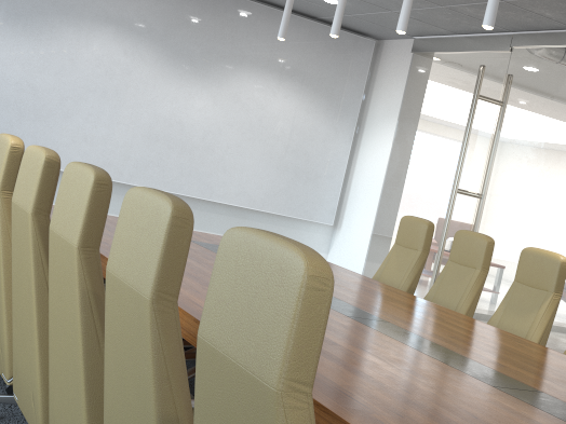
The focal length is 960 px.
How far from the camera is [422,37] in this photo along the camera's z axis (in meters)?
11.5

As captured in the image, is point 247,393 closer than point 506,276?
Yes

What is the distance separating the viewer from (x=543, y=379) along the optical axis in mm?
4162

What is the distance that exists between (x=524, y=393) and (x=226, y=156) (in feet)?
27.1

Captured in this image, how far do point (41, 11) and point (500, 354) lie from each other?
24.9 ft

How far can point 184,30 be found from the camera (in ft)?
37.0

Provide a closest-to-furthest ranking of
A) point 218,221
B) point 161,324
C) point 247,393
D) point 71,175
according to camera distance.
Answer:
point 247,393 → point 161,324 → point 71,175 → point 218,221

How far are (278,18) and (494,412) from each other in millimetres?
9074

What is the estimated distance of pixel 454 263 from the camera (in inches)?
281

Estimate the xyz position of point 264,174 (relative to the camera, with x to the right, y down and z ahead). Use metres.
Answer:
(-0.23, -0.47, 11.95)

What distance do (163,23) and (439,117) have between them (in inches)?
132

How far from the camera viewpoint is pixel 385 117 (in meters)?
12.0

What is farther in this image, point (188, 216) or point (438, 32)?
point (438, 32)

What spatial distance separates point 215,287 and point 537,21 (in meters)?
7.67

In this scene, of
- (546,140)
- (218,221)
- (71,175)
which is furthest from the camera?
(218,221)

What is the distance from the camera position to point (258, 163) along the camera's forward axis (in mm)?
11895

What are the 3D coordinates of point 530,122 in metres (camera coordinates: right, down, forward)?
(2.48, -0.89, 9.38)

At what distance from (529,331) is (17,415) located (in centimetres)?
310

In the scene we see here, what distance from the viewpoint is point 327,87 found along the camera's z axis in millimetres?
12142

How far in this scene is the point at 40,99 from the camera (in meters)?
10.7

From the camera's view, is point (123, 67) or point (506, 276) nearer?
point (506, 276)

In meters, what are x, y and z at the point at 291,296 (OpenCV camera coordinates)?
(0.02, 0.15, 1.77)

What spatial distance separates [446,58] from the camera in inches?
432
